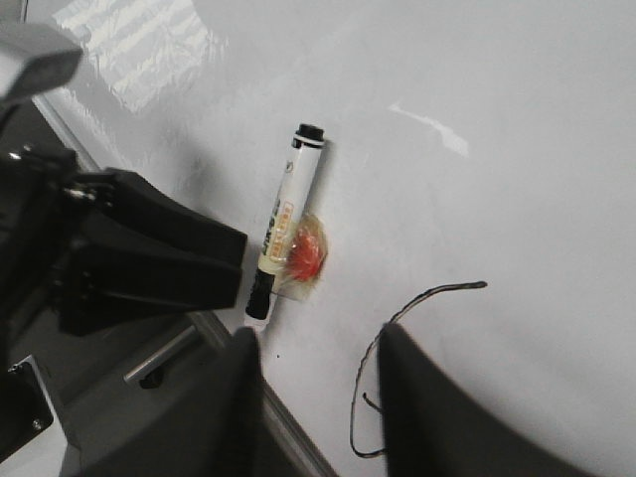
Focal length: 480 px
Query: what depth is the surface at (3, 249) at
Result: roughly 179 millimeters
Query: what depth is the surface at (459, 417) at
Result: roughly 91 millimeters
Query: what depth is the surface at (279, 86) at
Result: roughly 292 millimeters
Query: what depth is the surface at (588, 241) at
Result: roughly 177 millimeters
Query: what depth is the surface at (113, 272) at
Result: roughly 207 millimeters
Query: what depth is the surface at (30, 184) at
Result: roughly 197 millimeters
